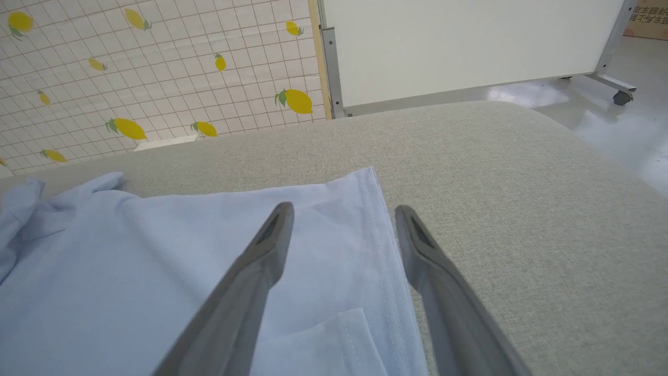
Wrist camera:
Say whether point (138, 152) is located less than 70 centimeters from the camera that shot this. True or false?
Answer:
true
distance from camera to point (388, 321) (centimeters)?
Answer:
16.3 centimeters
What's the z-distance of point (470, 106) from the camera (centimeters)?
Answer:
39.3 centimeters
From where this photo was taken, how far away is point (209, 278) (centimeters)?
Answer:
19.7 centimeters
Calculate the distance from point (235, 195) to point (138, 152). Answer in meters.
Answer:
0.247 meters
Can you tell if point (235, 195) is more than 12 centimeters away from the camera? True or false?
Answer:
true
